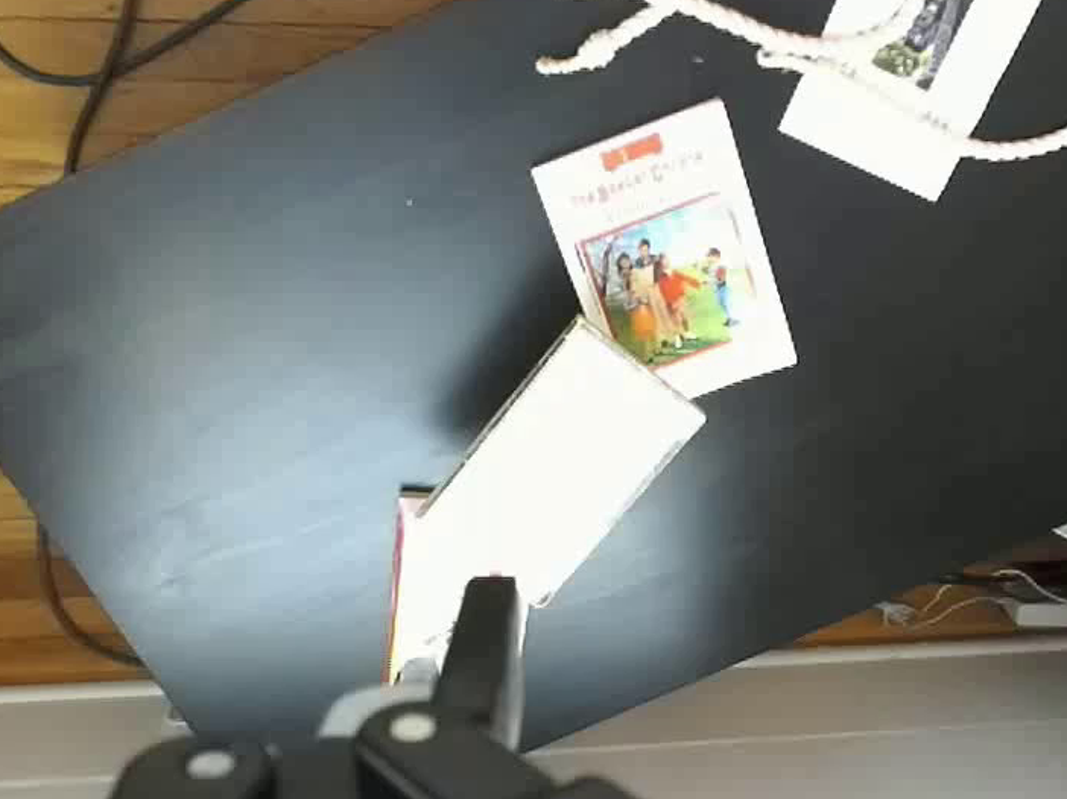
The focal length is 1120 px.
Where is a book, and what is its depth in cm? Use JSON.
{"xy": [649, 205], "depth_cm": 76.5}
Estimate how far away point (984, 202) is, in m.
0.799
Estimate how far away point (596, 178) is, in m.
0.754
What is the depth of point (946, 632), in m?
1.619
